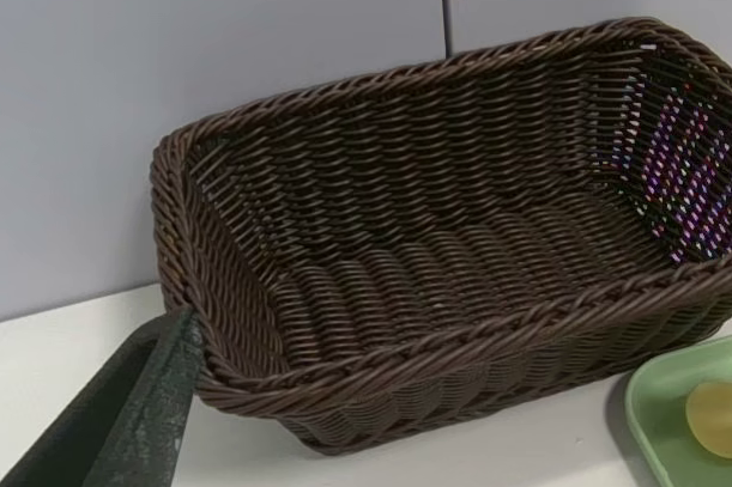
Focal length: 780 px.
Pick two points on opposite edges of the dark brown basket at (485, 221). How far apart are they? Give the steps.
True size: about 19.0 cm
Edges: (455, 57), (545, 393)
Size in pixels = sqrt((545 - 455)^2 + (393 - 57)^2) = 348 px
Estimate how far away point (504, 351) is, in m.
0.303
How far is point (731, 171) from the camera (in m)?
0.393
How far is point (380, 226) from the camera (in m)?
0.465
